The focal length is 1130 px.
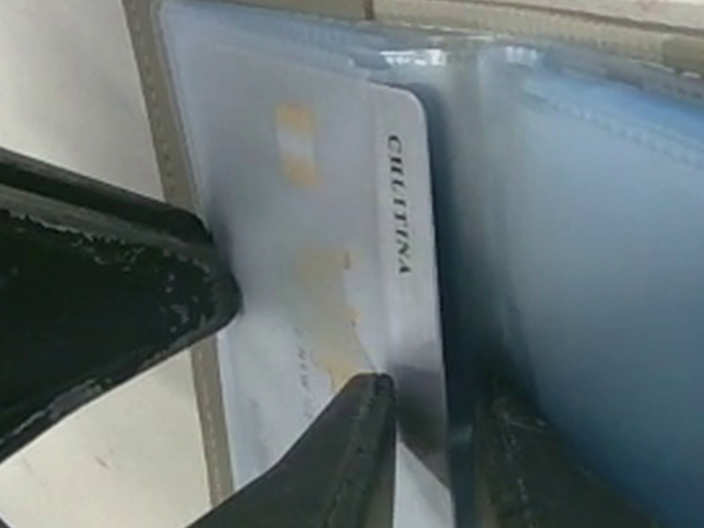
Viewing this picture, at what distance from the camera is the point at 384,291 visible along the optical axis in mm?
148

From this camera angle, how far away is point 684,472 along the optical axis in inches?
4.66

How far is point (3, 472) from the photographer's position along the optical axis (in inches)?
12.75

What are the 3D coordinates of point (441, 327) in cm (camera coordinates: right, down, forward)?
(1.2, 0.8, 14.1)

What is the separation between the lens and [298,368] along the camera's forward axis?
0.558 ft

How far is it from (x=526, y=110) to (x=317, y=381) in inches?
2.42

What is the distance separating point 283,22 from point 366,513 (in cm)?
6.9

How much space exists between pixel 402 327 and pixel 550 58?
1.65 inches

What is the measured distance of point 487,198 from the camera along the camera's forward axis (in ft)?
0.435

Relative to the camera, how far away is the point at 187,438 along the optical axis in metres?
0.229

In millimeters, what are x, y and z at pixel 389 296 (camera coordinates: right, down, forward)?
(5, 4, 147)

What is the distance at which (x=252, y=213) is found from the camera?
6.56 inches

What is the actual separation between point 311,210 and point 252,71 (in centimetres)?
2.1

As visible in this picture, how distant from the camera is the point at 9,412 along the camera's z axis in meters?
0.162

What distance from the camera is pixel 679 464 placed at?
11.9 centimetres

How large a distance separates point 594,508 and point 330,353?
7.2 cm

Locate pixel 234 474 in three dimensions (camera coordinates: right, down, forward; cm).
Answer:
(-2.2, 4.0, 21.8)
